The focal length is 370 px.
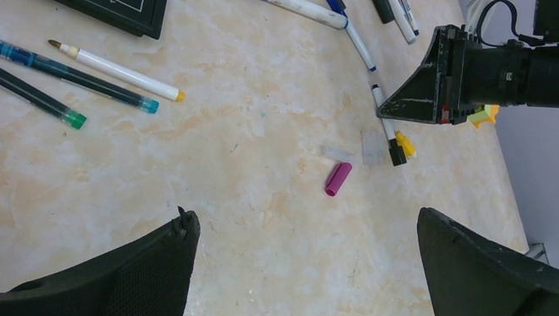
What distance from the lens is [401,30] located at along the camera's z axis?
537 millimetres

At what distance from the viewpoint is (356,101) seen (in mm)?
429

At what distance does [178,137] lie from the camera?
11.19 inches

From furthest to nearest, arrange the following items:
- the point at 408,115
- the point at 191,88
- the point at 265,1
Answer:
1. the point at 408,115
2. the point at 265,1
3. the point at 191,88

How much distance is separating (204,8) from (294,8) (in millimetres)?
106

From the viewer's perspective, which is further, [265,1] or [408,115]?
[408,115]

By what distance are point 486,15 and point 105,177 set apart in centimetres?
37.6

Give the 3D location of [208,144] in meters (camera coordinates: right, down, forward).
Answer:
(-0.056, -0.010, 0.298)

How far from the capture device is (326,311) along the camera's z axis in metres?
0.325

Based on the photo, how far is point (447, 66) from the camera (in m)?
0.364

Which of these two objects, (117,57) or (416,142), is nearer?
(117,57)

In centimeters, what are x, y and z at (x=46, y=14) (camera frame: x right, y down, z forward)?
(-14.9, -9.3, 25.1)

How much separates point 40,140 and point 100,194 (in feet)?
0.152

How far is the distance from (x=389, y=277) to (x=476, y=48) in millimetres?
254

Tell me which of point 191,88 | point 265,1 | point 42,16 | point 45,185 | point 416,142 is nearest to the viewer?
point 45,185

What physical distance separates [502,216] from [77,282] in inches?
26.78

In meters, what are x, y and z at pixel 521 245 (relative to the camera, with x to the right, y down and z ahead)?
(0.440, 0.160, 0.626)

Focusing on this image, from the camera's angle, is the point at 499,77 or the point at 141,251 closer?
the point at 141,251

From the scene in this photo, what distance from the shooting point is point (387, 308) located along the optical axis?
1.228ft

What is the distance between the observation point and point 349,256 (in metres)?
0.360

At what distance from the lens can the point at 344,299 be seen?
0.342m

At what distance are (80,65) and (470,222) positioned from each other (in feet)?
1.727

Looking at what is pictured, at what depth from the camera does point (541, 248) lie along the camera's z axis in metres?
0.677
